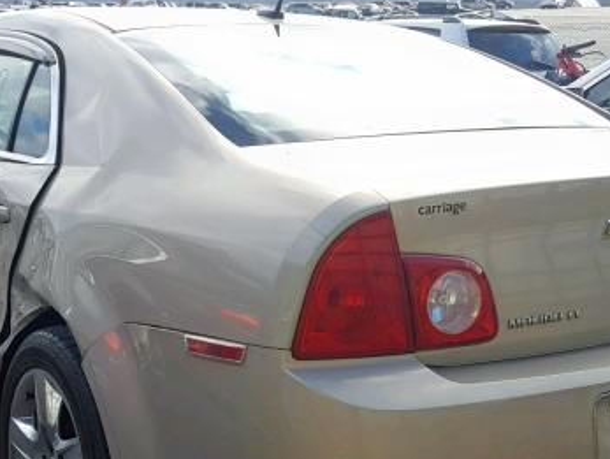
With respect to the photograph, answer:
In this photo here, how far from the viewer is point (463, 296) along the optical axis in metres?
2.35

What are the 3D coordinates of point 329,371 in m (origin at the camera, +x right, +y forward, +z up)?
(0.05, 2.26, -0.28)

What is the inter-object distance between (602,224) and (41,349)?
1405 millimetres

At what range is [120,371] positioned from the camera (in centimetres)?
257

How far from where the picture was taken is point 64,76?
10.6 feet

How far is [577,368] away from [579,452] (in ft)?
0.59

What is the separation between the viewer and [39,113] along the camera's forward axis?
3.28m

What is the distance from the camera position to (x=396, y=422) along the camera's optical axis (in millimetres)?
2201

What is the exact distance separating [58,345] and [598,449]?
1316 mm

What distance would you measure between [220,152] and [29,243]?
0.67 m

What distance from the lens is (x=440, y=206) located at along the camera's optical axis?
7.70 ft

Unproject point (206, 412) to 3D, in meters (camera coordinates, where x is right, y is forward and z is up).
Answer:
(-0.21, 2.38, -0.38)

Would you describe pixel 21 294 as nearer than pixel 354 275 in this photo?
No

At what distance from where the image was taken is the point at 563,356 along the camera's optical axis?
96.4 inches

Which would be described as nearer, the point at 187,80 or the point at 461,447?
the point at 461,447

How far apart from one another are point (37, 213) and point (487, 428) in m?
1.37

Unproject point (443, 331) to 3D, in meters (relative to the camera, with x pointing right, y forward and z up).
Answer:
(0.28, 2.33, -0.21)

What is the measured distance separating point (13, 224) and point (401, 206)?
1.27 metres

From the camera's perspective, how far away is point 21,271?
3028 millimetres

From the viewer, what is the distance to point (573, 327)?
2473 mm
